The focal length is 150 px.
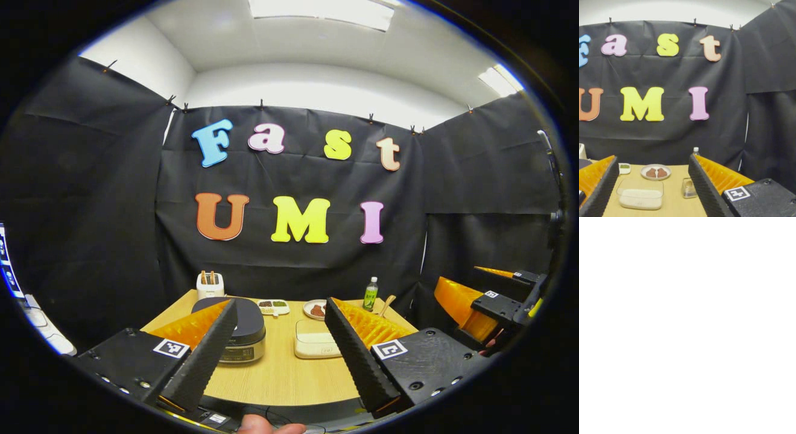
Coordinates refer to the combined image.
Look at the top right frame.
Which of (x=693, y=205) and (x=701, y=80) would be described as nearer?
(x=693, y=205)

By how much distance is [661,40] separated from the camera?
1.183m

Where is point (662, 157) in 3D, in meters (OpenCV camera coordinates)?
(-0.194, 0.471, 1.139)

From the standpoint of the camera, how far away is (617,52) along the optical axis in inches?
41.46

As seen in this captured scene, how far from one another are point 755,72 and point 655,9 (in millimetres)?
1479

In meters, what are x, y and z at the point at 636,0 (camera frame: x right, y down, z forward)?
(-0.598, -1.771, 1.397)

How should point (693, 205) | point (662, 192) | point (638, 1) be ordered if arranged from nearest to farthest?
point (693, 205), point (662, 192), point (638, 1)

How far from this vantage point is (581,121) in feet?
3.072

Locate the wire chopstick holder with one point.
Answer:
[688,188]

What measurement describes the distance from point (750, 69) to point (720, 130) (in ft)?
2.270

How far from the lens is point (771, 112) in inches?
40.10

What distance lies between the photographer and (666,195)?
62.0cm

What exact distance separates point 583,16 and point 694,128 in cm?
222.6

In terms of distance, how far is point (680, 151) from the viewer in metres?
1.178

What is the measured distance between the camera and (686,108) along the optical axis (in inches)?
47.24

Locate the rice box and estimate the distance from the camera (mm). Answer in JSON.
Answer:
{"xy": [640, 198], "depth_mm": 527}

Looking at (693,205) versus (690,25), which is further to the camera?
(690,25)

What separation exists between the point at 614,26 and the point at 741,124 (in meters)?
1.589

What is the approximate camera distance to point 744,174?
1152mm
